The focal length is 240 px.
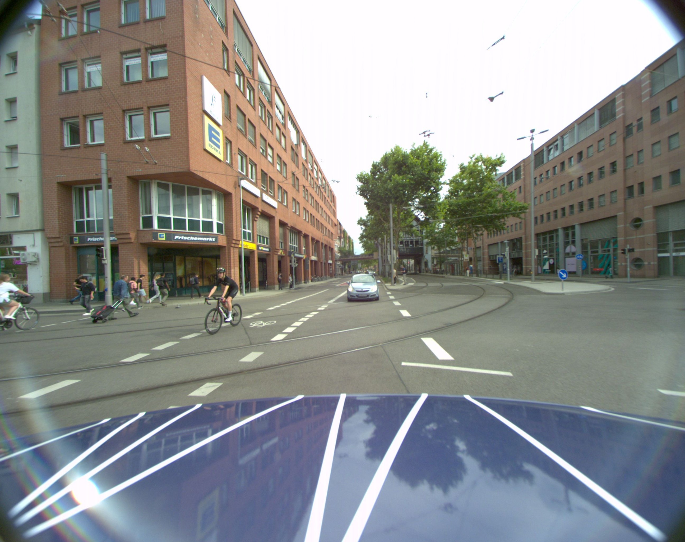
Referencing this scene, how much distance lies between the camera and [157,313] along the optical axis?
11676mm

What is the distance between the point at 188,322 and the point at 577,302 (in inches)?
650

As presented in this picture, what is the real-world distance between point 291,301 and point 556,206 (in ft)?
134

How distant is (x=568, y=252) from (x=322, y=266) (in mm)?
38916

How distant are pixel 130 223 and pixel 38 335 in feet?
27.8

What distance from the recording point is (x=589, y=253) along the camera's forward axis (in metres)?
29.9

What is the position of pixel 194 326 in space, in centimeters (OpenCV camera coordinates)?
(-506, 180, 817)

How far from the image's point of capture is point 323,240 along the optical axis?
4543 cm

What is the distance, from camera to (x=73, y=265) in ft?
49.1

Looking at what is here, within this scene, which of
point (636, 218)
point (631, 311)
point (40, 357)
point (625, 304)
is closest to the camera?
point (40, 357)

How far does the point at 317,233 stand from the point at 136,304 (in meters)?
31.7

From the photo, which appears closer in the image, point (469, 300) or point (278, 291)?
point (469, 300)

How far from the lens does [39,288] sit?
1472 cm

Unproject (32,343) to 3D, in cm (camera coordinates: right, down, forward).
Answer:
(-848, 190, 655)

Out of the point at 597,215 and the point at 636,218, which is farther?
the point at 597,215

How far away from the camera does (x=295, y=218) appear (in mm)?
30581

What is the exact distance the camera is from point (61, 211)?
572 inches

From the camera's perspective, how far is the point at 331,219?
185 ft

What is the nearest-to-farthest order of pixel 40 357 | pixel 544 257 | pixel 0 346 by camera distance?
pixel 40 357 → pixel 0 346 → pixel 544 257

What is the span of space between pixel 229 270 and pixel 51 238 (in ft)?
32.7

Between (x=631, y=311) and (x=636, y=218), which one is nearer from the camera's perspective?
(x=631, y=311)

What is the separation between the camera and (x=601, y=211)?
91.3 feet

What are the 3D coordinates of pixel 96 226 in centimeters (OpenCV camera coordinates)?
(-1532, -294, 1491)
